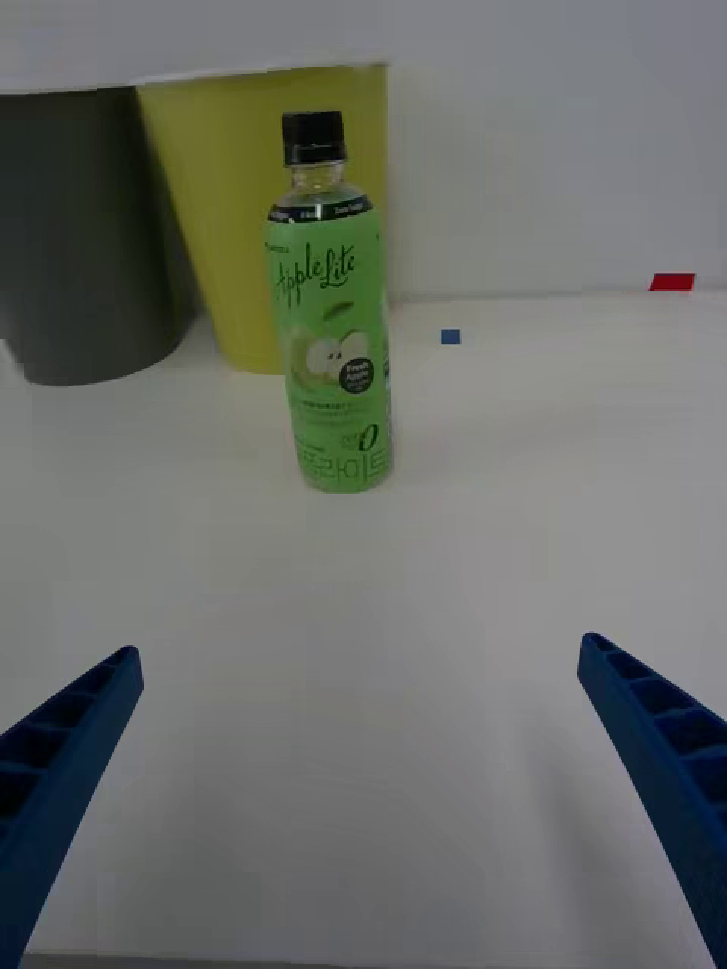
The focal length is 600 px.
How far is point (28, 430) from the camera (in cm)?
48.5
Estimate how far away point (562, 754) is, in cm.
22.3
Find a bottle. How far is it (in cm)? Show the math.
Location: (324, 250)
Endpoints: (311, 112), (345, 491)
Apparent size = √((345 - 311)² + (491 - 112)²) = 381 px
Actual size ≈ 20.1 cm
Distance = focal length · actual size / apparent size = 600 · 20.1 / 381 = 31.7 cm
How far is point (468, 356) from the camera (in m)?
0.537
